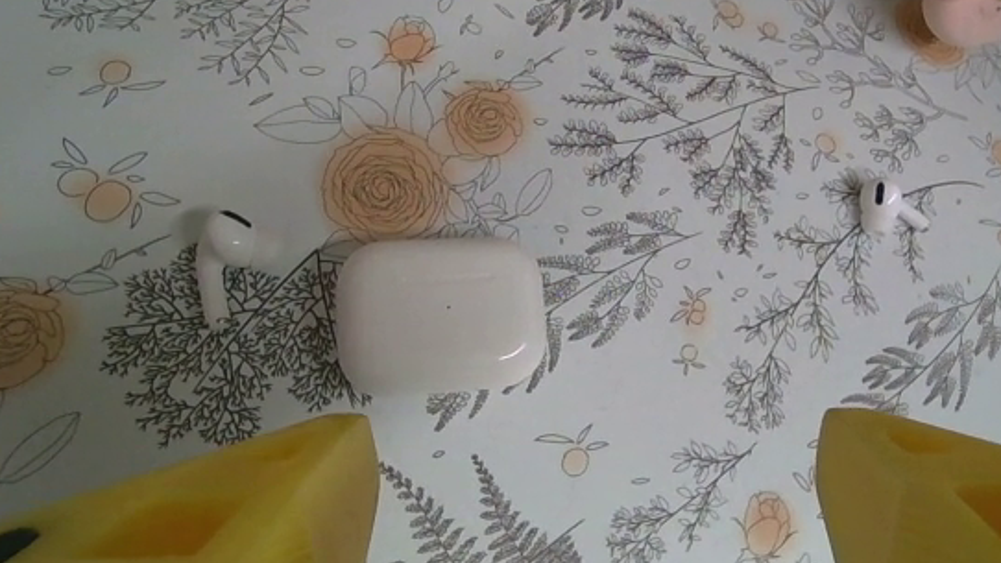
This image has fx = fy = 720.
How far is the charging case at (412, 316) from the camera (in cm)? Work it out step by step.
True size ≈ 5.8 cm
Endpoints: (336, 320), (543, 311)
Size in pixels = √((543 − 336)² + (320 − 311)²) = 207 px
Depth = focal length × true size / size in pixels = 720 × 5.8 / 207 = 20.2 cm
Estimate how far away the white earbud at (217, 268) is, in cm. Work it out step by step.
True size ≈ 2.4 cm
Endpoints: (200, 295), (249, 221)
Size in pixels = √((249 − 200)² + (295 − 221)²) = 89 px
Depth = focal length × true size / size in pixels = 720 × 2.4 / 89 = 19.4 cm
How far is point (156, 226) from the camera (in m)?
0.207
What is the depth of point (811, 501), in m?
0.233
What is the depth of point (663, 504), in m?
0.219
